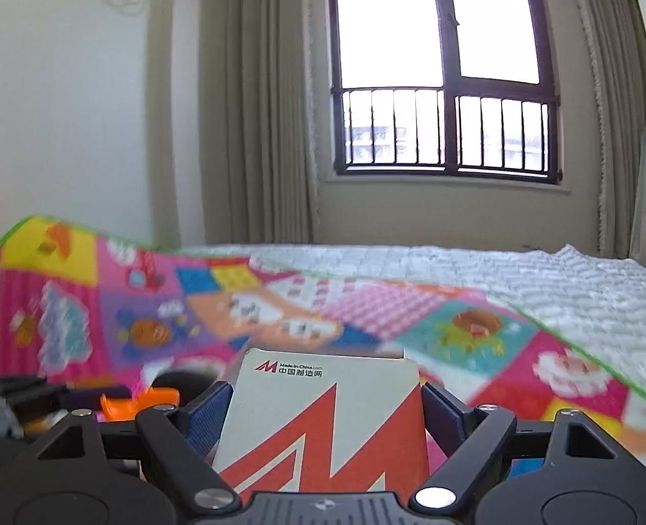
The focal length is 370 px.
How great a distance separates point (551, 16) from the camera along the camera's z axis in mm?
1647

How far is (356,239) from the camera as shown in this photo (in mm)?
2265

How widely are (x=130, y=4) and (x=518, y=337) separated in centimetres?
179.6

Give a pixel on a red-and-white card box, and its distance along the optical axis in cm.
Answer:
(320, 427), 10.6 cm

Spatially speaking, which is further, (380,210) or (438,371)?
(380,210)

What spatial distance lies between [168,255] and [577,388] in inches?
33.15

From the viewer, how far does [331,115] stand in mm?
2138

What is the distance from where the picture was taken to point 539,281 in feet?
2.989

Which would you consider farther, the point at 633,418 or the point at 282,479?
the point at 633,418

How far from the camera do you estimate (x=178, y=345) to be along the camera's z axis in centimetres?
61.2

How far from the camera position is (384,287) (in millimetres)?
825

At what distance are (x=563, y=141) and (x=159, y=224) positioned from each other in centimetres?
224.4

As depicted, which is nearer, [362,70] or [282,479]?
[282,479]

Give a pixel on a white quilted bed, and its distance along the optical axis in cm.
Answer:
(597, 301), 74.8 cm

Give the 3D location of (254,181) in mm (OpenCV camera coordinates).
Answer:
(-407, -483, 2189)

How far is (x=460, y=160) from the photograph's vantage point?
208.9cm

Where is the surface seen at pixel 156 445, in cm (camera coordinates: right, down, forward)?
(-3.6, 3.8, 6.8)

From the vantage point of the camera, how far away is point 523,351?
1.687 ft

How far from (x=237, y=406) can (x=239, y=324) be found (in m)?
0.605
